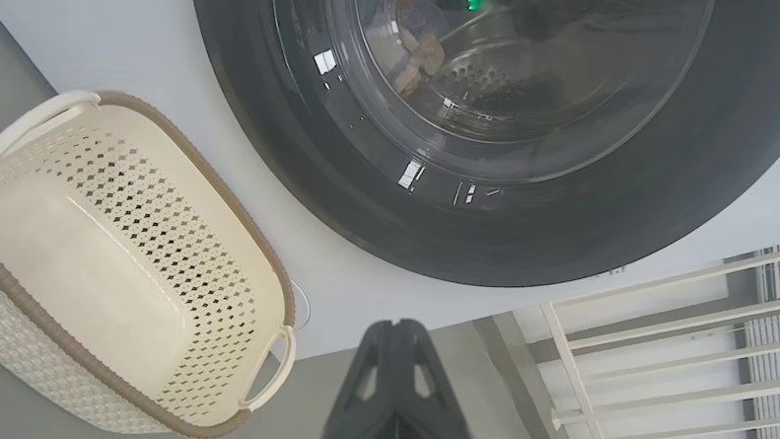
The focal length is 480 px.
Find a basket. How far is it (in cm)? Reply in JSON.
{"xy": [100, 267], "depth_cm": 49.3}
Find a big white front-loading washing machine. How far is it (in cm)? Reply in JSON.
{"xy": [525, 105], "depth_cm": 43.7}
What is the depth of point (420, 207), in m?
0.440
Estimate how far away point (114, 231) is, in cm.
51.1
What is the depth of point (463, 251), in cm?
45.1
